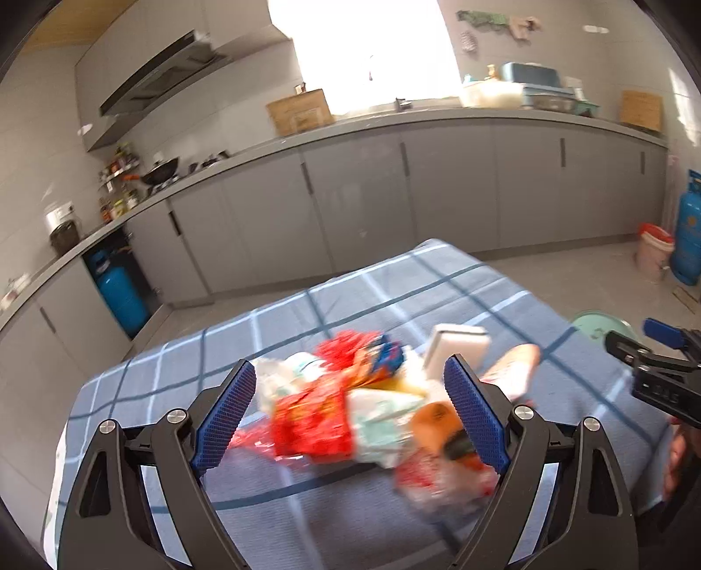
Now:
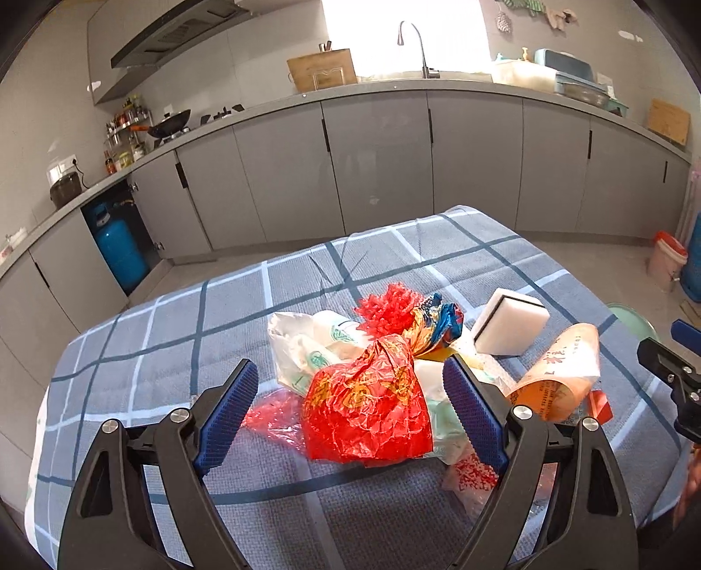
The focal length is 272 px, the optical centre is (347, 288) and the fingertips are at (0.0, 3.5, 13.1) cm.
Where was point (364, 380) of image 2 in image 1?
[304, 404]
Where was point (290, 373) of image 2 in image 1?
[267, 402]
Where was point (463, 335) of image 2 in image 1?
[409, 365]
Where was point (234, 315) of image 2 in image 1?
[229, 359]
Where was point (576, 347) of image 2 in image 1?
[508, 369]
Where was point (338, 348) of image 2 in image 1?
[297, 383]
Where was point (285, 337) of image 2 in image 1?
[264, 376]
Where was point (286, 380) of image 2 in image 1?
[266, 408]
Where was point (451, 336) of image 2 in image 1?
[389, 370]
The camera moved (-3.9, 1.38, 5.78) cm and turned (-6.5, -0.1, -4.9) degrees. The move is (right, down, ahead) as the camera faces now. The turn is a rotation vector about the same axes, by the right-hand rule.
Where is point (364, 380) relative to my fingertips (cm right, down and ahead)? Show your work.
In image 1: (304, 404)
Lens distortion: too large to triangulate
Estimated depth ≈ 10.6 cm
Right of the camera = (x - centre x) · depth / focal length = (364 - 347) · 10.6 / 272 = 0.7 cm
Down from the camera = (y - centre y) · depth / focal length = (380 - 288) · 10.6 / 272 = 3.6 cm
From the fingertips = (right, down, depth) - fingertips = (0.7, 3.6, 10.6) - (0.0, 3.5, 13.1) = (0.7, 0.1, -2.5) cm
Is that point where the fingertips would close? yes
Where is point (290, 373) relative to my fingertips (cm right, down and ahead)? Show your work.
In image 1: (267, 402)
Lens distortion: too large to triangulate
Estimated depth ≈ 14.6 cm
Right of the camera ≈ -3.2 cm
Down from the camera ≈ 4.8 cm
From the fingertips = (right, down, depth) - fingertips = (-3.2, 4.8, 14.6) - (0.0, 3.5, 13.1) = (-3.2, 1.3, 1.5) cm
Is that point where the fingertips would close? maybe
